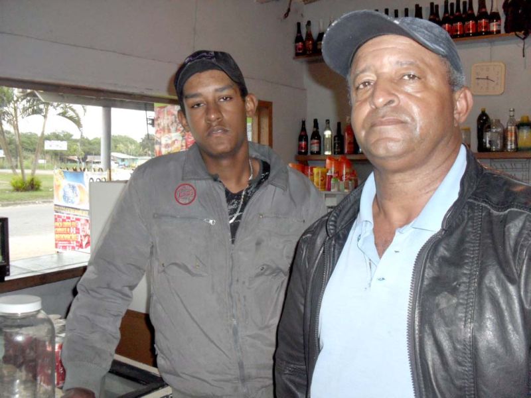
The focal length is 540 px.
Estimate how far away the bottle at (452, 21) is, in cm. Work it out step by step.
Opposite edges: (452, 1), (452, 36)
Physical span ≈ 27.2 cm
Apparent span = 36 - 1 = 35 px
Distance = focal length × physical span / apparent span = 540 × 27.2 / 35 = 419.7 cm
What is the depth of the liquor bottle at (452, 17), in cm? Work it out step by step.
Opposite edges: (452, 1), (452, 36)
Physical span ≈ 27.2 cm
Apparent span = 36 - 1 = 35 px
Distance = focal length × physical span / apparent span = 540 × 27.2 / 35 = 419.7 cm
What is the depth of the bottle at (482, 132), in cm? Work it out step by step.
Opposite edges: (483, 107), (483, 151)
Physical span ≈ 30.7 cm
Apparent span = 151 - 107 = 44 px
Distance = focal length × physical span / apparent span = 540 × 30.7 / 44 = 376.8 cm
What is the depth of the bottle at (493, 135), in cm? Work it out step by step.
Opposite edges: (494, 118), (494, 151)
Physical span ≈ 24.2 cm
Apparent span = 151 - 118 = 33 px
Distance = focal length × physical span / apparent span = 540 × 24.2 / 33 = 396.0 cm
